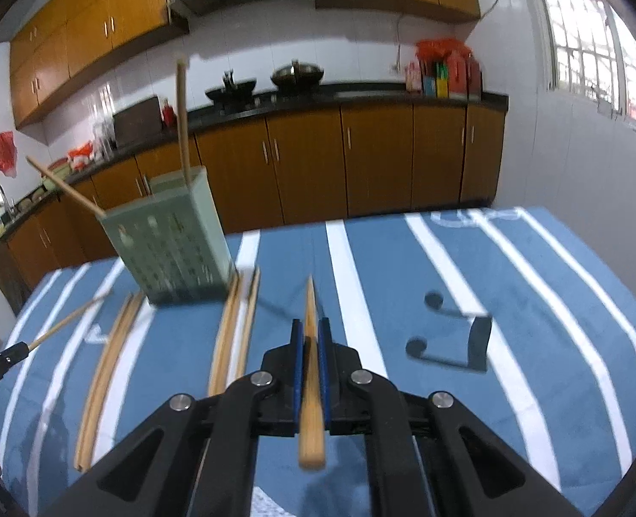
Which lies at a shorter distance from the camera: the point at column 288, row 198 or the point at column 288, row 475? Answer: The point at column 288, row 475 is in front.
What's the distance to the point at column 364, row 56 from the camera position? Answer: It's about 143.5 cm away.
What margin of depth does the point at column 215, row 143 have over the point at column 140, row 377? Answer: 97.1 cm farther.
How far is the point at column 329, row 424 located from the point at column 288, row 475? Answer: roughly 13.8 cm
